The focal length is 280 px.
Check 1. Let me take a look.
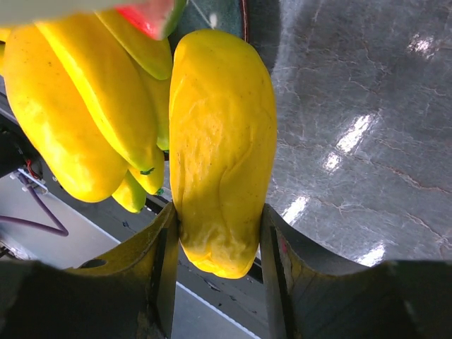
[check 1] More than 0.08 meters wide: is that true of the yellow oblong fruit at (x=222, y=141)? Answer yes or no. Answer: no
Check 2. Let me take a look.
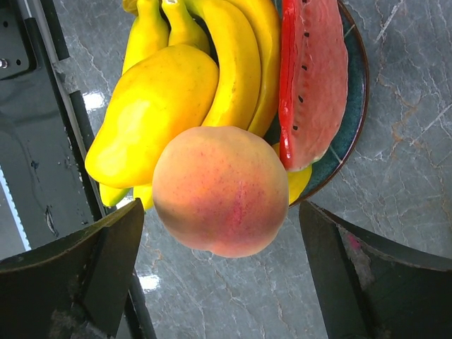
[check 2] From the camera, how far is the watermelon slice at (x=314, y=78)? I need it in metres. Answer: 0.179 meters
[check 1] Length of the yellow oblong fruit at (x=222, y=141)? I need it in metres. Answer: 0.112 meters
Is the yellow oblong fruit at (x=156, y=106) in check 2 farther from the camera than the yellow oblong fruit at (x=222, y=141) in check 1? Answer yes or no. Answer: yes
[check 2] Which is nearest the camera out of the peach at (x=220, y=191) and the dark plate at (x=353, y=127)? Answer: the peach
